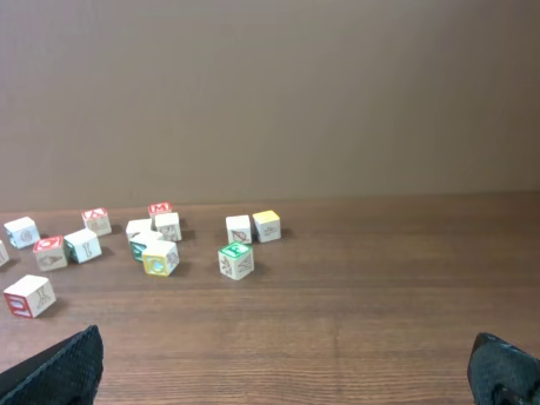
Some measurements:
[request] If the camera pans right, will the P-faced cube located at <28, 294> drift toward the middle of the frame? Return JSON.
[reply] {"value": "no"}
[request] Tapping the pale cube located at <235, 254> on its right side as the camera sees it: will that move the pale cube located at <235, 254> away from the P-faced cube located at <28, 294>? Return JSON.
[reply] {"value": "no"}
